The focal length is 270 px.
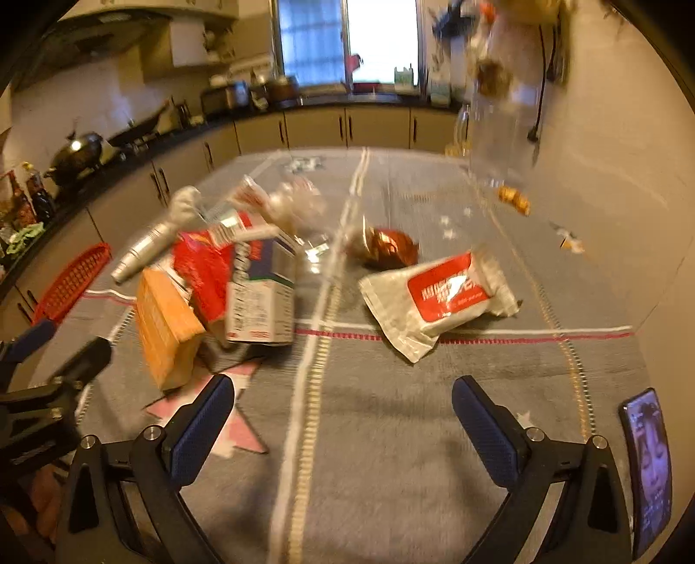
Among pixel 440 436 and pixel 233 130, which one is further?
pixel 233 130

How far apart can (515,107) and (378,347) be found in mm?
969

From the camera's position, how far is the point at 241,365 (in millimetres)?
176

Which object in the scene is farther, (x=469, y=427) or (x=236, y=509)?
(x=236, y=509)

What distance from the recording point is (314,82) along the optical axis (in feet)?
5.28

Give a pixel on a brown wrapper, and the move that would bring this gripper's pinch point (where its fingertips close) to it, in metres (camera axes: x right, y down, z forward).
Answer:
(386, 247), offset (0.037, -0.082, 0.097)

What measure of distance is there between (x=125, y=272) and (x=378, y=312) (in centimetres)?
30.4

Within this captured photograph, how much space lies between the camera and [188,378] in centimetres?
16.4

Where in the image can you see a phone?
(647, 468)

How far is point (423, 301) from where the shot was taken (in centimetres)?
19.1

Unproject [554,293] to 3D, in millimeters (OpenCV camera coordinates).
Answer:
(222, -6, 215)

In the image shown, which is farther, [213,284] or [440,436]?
[213,284]

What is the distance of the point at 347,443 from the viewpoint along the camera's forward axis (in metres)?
0.14

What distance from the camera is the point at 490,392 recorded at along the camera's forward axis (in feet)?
0.50

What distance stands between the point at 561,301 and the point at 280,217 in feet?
1.00

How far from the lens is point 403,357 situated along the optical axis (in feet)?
0.59

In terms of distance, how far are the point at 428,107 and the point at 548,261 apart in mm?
1366

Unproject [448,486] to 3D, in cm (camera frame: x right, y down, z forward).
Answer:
(5.9, 10.5, 11.4)

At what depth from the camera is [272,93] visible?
143.9 centimetres
